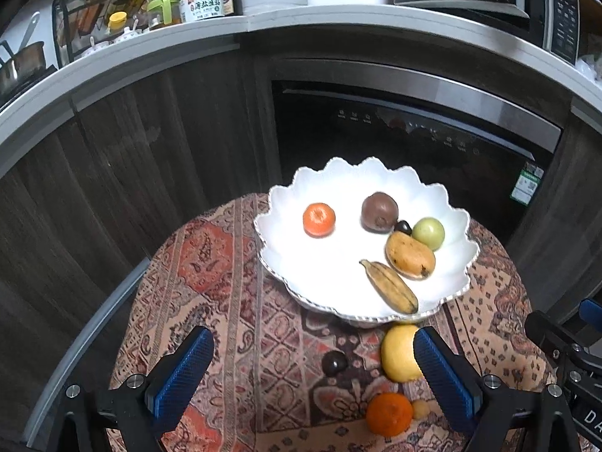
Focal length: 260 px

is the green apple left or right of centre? right
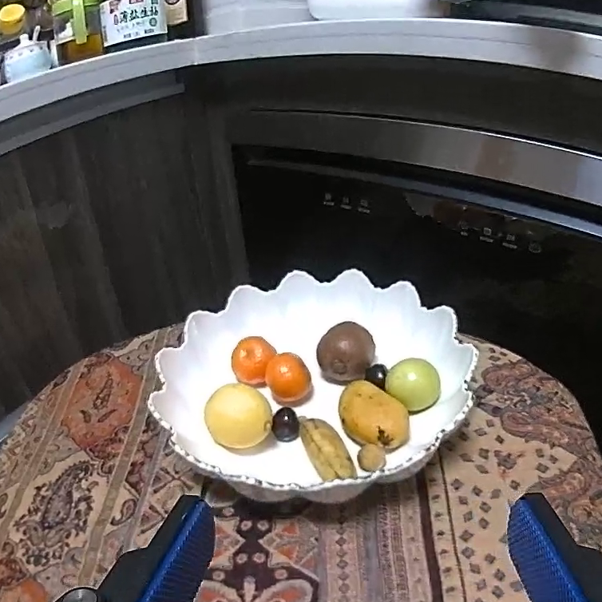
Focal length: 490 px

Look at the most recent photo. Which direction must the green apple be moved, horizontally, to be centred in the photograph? left
